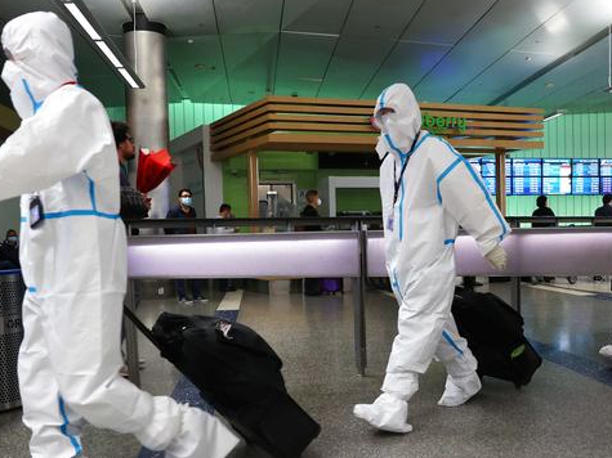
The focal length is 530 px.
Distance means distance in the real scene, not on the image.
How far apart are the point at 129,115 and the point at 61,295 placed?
23.2ft

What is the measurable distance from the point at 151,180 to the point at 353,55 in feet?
25.7

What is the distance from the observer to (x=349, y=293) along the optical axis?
7.33 meters

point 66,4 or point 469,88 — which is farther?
point 469,88

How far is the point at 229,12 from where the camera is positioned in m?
7.61

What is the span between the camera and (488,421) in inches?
93.1

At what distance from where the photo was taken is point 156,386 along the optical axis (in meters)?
3.20

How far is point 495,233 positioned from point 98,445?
1966 mm

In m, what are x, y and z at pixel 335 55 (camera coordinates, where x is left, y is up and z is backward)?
(-0.56, 3.23, -9.81)

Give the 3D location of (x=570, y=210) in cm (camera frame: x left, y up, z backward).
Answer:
(-749, 53, -1444)

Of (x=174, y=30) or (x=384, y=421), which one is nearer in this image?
(x=384, y=421)

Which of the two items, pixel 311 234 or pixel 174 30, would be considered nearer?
pixel 311 234

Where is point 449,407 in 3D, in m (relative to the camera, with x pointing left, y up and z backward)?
(-0.72, -0.89, -2.60)

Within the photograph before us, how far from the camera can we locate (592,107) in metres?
13.5

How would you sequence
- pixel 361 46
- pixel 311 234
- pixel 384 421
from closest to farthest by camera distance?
pixel 384 421 < pixel 311 234 < pixel 361 46

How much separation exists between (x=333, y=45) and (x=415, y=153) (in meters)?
7.40

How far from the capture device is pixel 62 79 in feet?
5.82

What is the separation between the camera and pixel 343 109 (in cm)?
916

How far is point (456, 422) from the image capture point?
2373 millimetres

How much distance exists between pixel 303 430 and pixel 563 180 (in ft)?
46.1

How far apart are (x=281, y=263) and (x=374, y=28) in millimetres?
6309

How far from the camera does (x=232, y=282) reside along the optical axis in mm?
8322

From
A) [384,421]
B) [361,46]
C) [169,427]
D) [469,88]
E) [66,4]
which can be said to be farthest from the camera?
[469,88]
